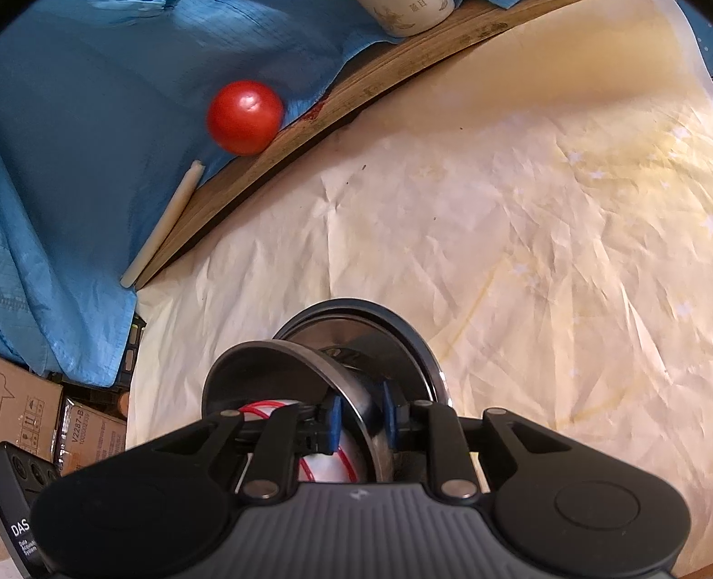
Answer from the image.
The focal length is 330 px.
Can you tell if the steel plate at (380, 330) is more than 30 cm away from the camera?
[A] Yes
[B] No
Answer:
B
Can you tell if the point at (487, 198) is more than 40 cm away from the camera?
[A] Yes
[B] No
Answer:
B
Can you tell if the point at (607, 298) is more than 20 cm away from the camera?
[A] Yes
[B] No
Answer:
B
